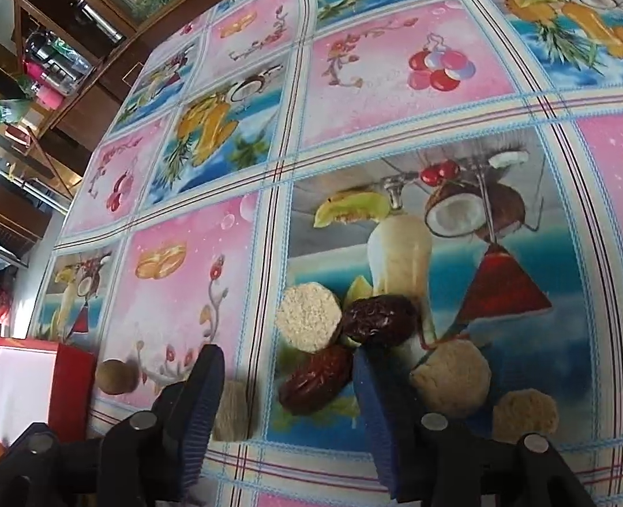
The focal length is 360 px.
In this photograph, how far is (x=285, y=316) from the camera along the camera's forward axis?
13.3 centimetres

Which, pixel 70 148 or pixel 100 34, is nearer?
pixel 100 34

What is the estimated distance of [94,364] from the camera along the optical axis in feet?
0.678

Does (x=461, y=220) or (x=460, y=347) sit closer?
(x=460, y=347)

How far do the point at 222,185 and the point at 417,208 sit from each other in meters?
0.126

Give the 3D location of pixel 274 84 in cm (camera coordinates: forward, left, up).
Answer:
(24.5, 2.6, 12.7)

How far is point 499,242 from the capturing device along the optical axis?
0.391ft

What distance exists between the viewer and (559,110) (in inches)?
4.93

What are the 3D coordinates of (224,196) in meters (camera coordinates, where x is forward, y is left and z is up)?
(0.209, 0.052, 0.035)

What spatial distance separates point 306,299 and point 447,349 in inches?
2.16

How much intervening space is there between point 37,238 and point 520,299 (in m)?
3.988

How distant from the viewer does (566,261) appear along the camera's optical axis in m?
0.103

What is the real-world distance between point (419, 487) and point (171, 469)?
5.5 cm

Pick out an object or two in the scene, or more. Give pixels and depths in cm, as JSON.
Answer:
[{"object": "dark red date", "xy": [315, 387], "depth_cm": 12.2}]

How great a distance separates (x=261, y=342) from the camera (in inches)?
5.98

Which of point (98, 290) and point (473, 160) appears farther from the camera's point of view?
point (98, 290)

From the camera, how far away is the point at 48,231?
283.3cm

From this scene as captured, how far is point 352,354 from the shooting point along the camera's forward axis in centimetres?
12.6
